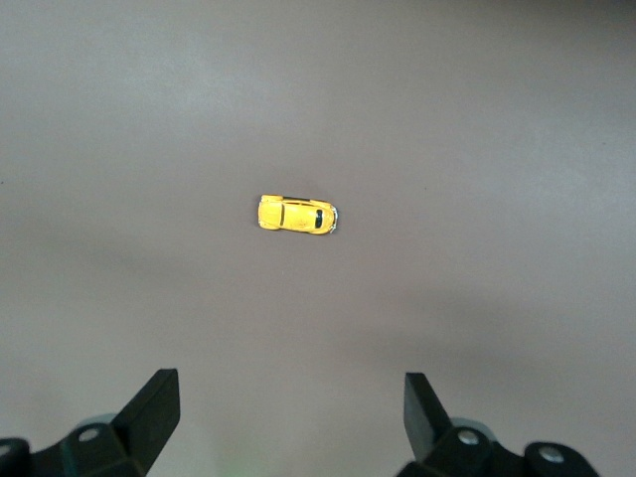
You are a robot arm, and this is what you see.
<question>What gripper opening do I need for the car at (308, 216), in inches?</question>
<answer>1.8 in</answer>
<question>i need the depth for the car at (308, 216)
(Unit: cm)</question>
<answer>51.6 cm</answer>
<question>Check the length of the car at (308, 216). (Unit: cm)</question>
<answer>10.8 cm</answer>
